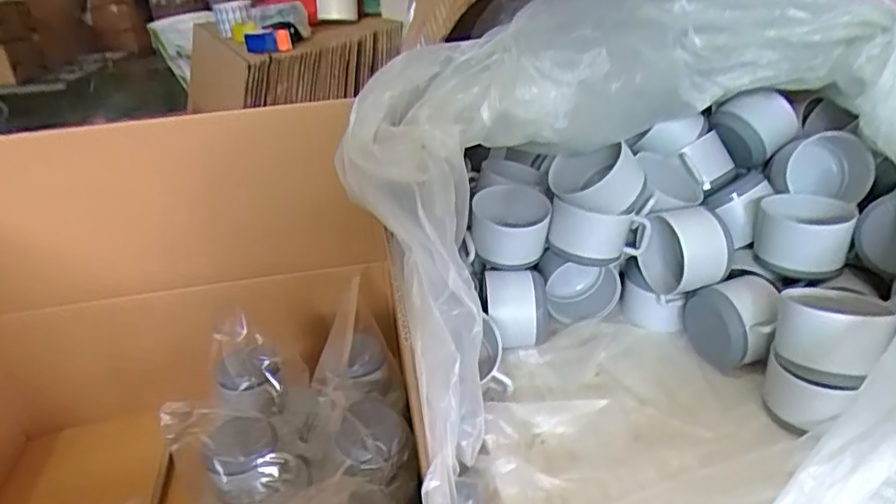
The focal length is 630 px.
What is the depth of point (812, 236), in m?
0.643
